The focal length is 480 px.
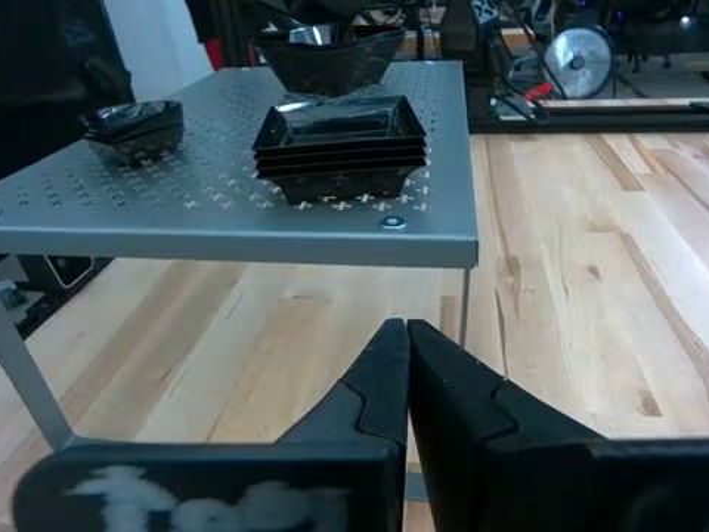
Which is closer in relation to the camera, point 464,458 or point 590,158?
point 464,458

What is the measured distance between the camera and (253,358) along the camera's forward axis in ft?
1.150

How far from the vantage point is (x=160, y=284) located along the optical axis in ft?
1.438

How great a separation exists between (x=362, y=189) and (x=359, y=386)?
0.408ft

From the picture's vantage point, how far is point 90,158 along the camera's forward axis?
26.2cm

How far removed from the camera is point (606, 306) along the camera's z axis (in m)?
0.365

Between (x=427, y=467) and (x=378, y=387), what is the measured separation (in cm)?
2.5

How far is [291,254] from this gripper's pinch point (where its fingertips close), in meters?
0.083

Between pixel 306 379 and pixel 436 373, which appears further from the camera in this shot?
pixel 306 379

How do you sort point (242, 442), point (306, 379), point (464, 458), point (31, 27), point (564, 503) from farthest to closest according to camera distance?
point (31, 27) → point (306, 379) → point (242, 442) → point (464, 458) → point (564, 503)

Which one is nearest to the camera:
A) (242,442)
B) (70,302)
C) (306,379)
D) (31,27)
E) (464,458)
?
(464,458)

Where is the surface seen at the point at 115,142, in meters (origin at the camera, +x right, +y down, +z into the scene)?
(-0.116, -0.060, 0.237)

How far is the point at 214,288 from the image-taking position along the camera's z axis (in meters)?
0.427

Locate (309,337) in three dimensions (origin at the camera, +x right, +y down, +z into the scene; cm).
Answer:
(-3.4, 5.4, 36.6)

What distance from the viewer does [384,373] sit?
3.04 inches

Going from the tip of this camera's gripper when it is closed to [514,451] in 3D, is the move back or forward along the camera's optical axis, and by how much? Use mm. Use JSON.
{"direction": "back", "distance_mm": 58}

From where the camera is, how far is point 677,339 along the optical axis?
13.00 inches

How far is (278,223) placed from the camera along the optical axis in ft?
0.602

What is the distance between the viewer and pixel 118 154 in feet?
0.799

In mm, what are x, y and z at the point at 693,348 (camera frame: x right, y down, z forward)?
(234, 57, 322)

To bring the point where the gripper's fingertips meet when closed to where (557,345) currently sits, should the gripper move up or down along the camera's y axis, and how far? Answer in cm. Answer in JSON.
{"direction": "down", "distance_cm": 3.8}

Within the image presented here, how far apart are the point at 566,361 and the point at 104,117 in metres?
0.322

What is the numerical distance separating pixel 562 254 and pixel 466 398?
405mm

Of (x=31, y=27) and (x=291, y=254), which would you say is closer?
(x=291, y=254)

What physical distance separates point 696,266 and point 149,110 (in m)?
0.436

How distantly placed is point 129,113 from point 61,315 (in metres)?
0.233

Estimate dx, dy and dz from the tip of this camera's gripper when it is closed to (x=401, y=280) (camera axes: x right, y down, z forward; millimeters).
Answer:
(26, -6, 310)
